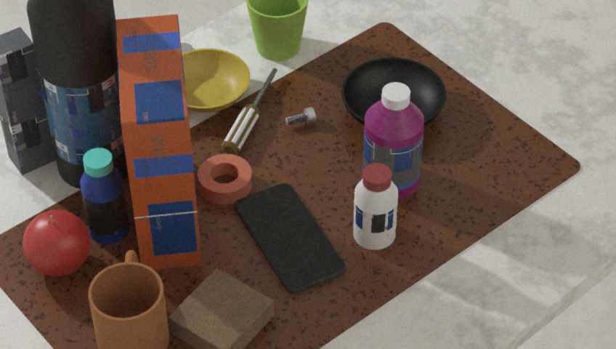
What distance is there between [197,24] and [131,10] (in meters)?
0.167

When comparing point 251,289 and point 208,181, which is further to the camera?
point 208,181

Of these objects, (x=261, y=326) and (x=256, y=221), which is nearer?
(x=261, y=326)

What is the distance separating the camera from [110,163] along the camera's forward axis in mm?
1404

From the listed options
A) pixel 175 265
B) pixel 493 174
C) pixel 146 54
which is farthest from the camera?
pixel 493 174

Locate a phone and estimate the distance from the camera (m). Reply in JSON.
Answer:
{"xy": [290, 238], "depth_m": 1.466}

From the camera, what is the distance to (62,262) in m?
1.403

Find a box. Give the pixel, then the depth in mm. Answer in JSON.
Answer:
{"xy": [221, 313], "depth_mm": 1372}

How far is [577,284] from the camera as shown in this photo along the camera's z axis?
1.433 meters

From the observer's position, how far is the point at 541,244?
1.471 m

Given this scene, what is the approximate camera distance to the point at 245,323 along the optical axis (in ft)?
4.475

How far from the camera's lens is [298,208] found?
1.496 meters

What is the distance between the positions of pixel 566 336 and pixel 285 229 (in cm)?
120.9

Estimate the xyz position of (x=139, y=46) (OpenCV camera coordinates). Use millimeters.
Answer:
(-169, -129, 1362)

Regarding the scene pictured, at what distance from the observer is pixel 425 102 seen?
1614 mm

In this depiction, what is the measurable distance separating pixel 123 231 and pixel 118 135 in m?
0.106

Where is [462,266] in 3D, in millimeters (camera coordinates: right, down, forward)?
(165, 98, 1451)

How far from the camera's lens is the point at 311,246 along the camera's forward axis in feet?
4.783

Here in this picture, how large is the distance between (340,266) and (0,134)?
5.403 ft
